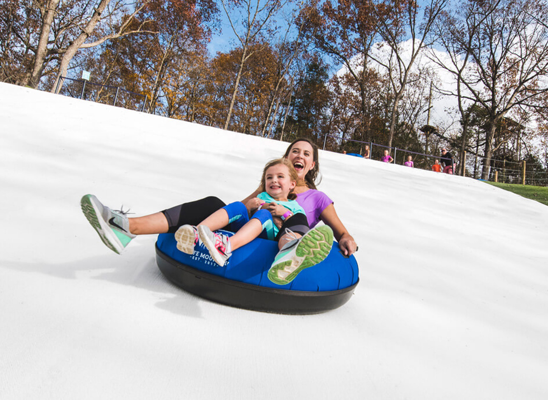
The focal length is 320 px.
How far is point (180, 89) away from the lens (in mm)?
19172

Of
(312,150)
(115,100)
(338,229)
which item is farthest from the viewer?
(115,100)

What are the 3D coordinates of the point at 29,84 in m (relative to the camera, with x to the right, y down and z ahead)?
(-8.94, -4.20, 11.72)

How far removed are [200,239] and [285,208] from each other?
0.61 metres

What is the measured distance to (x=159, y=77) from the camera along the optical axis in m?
18.3

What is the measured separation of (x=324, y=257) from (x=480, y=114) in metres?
24.7

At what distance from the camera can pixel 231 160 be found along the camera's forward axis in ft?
17.6

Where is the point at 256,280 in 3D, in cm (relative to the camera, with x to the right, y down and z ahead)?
(-7, 34, 135)

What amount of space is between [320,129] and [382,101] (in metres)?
4.79

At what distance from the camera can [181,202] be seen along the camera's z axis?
9.87 feet

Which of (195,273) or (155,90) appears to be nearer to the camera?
(195,273)

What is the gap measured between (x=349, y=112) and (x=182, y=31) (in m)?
12.3

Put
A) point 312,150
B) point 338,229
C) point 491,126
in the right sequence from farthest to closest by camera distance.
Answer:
1. point 491,126
2. point 312,150
3. point 338,229

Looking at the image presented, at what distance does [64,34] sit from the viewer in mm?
15562

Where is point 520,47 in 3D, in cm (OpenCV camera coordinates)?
(1231, -761, 1603)

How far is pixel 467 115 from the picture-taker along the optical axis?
18828mm

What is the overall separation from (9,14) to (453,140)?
86.9 feet

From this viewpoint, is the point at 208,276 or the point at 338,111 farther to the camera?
the point at 338,111

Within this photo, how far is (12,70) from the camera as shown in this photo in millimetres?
13844

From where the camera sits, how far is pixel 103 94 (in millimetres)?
16969

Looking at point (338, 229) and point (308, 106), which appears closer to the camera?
point (338, 229)

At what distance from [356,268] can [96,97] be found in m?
16.5

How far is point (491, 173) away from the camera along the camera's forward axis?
14.5 m
